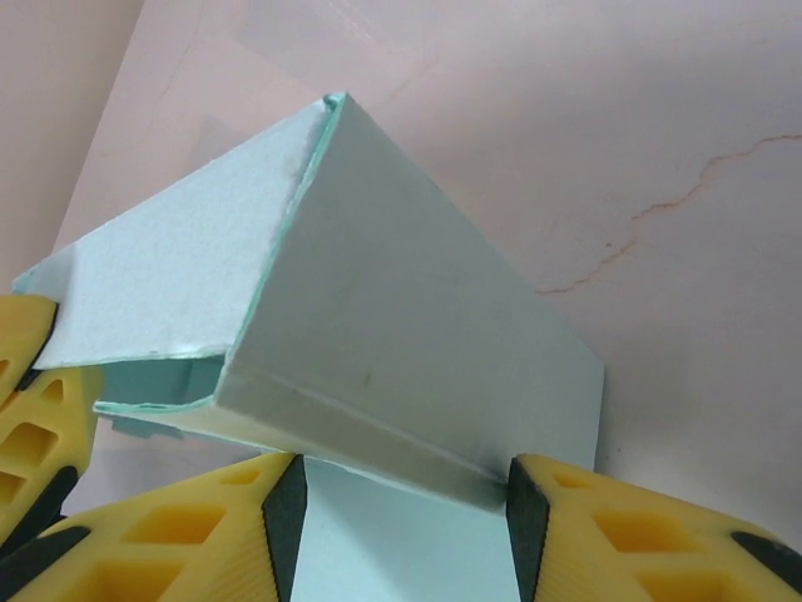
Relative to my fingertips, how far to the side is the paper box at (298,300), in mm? Left 14 millimetres
